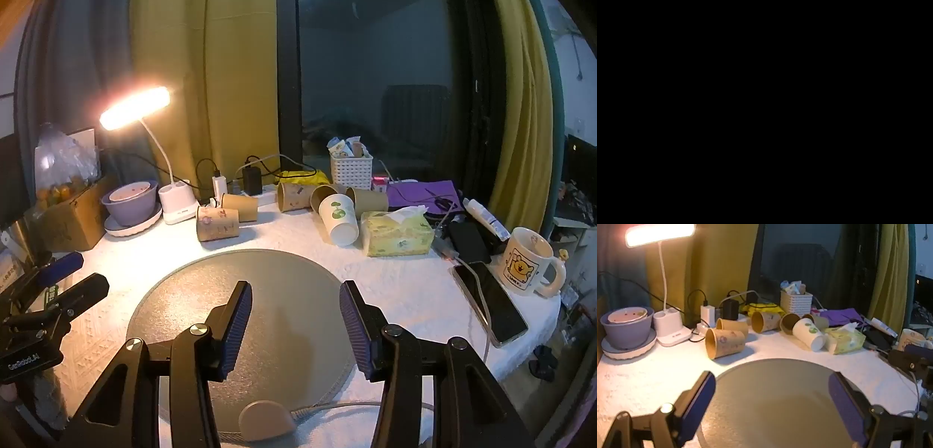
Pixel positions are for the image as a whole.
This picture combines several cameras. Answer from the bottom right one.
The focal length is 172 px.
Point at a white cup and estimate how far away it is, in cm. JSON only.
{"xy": [809, 330], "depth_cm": 47.0}
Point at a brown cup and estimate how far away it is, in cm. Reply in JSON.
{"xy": [725, 343], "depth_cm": 37.6}
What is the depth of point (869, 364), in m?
0.42
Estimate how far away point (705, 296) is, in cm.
51.4
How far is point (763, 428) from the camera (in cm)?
22.5
